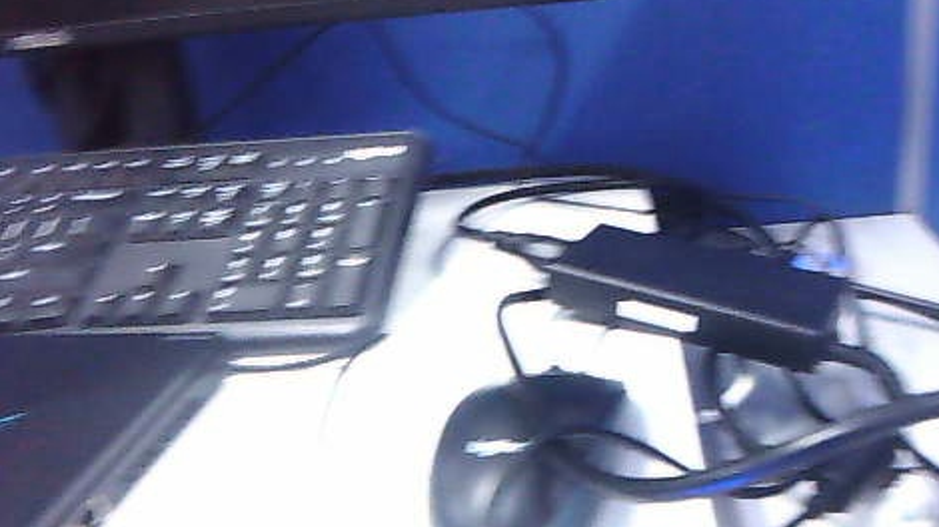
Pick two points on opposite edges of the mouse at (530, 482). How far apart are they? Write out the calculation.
Physical size ≈ 5.3 cm
Endpoints: (434, 459), (599, 499)
Size in pixels = sqrt((599 - 434)^2 + (499 - 459)^2) = 170 px
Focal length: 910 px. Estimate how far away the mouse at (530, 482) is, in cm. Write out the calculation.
Depth = focal length * physical size / size in pixels = 910 * 5.3 / 170 = 28.4 cm
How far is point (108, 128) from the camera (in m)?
0.550
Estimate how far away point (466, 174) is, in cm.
66.3
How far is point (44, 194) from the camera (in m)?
0.510
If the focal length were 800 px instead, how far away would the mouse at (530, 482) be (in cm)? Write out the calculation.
Depth = focal length * physical size / size in pixels = 800 * 5.3 / 170 = 24.9 cm
